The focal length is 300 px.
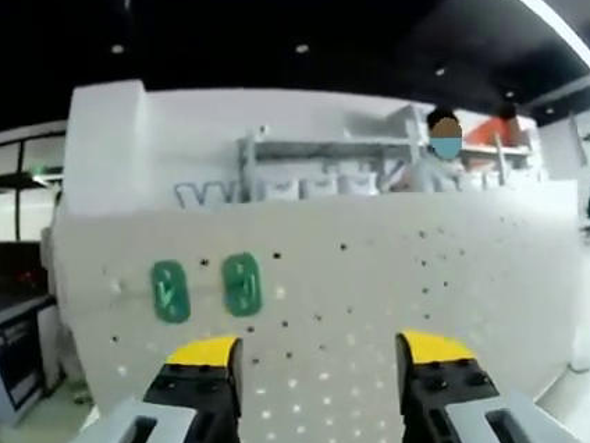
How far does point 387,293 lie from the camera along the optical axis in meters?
0.233

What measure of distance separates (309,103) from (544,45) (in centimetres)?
295.7

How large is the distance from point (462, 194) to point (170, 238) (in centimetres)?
26.7

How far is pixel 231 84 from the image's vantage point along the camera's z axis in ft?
8.266

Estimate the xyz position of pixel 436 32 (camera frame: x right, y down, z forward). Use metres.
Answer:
(1.268, -1.700, 2.058)

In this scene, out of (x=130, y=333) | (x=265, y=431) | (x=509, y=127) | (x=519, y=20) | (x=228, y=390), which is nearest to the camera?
(x=228, y=390)

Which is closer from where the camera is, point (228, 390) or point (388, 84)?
point (228, 390)

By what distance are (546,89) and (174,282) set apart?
508.1cm

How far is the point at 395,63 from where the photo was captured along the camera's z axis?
2.467 meters

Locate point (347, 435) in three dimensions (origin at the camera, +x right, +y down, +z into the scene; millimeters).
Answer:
(43, 198, 217)

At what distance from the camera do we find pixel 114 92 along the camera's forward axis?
2.136 metres

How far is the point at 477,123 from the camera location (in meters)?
3.477

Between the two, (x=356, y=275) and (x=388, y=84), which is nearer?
(x=356, y=275)

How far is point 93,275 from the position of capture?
174 mm

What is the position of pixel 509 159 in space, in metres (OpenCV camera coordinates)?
(3.121, -0.850, 3.407)

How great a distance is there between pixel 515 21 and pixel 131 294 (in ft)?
11.145

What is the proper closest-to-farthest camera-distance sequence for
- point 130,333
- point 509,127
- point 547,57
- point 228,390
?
point 228,390 < point 130,333 < point 547,57 < point 509,127

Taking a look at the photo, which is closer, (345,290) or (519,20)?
(345,290)

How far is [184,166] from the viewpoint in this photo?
98.38 inches

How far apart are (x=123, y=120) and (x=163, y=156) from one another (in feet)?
1.681

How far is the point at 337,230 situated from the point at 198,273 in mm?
107

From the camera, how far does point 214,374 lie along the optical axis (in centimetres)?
8.2

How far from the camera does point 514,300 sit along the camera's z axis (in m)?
0.282
